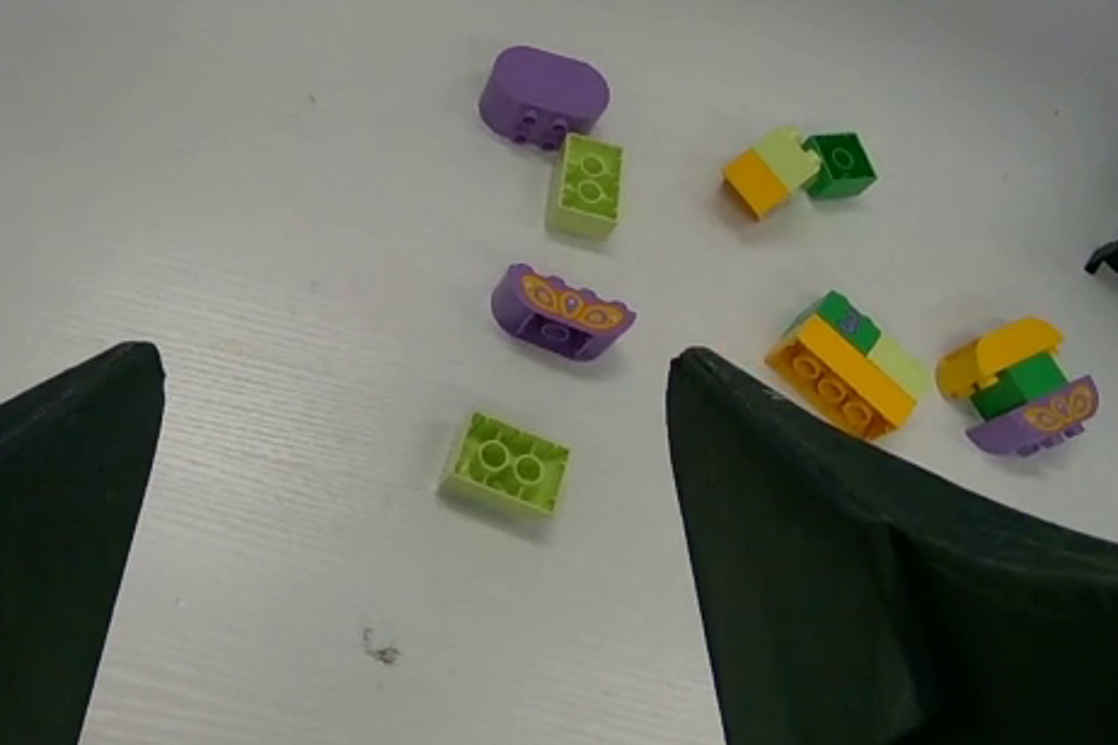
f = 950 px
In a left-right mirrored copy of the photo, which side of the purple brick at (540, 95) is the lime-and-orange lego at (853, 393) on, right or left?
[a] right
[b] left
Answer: b
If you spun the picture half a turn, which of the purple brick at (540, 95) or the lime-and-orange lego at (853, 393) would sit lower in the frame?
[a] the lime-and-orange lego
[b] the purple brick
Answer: b
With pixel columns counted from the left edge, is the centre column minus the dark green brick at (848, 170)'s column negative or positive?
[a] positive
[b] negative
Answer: b
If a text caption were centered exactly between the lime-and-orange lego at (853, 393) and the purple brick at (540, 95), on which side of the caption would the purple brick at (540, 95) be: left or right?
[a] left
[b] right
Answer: a
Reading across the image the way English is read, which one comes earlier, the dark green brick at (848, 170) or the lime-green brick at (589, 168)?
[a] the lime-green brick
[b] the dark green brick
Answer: a
